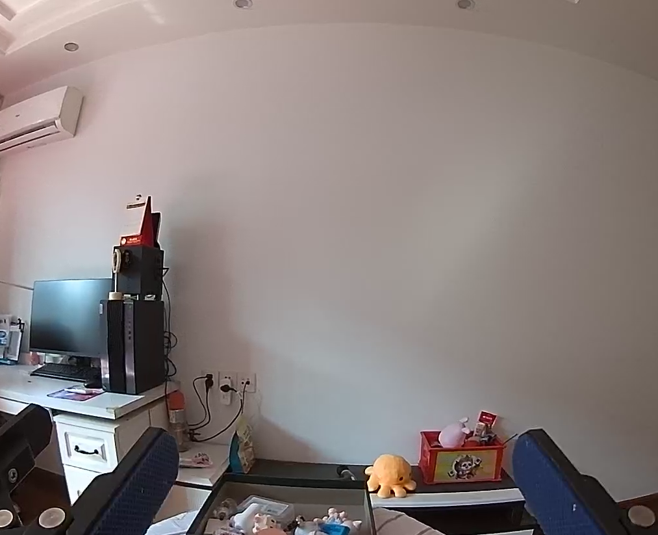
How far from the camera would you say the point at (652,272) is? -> About 5 feet
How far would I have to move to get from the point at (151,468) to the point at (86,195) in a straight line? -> About 7 feet
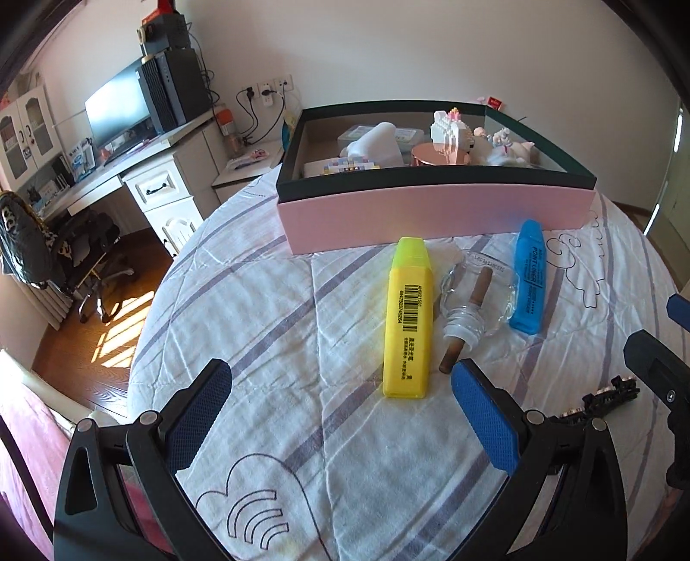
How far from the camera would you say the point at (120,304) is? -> About 4 feet
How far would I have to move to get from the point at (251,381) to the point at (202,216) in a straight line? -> About 3 feet
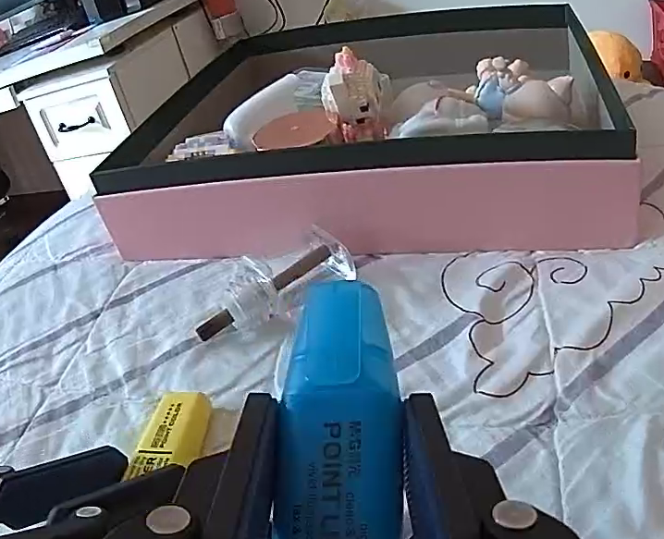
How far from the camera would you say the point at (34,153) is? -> About 7 feet
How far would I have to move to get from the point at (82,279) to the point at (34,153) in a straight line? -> About 7 feet
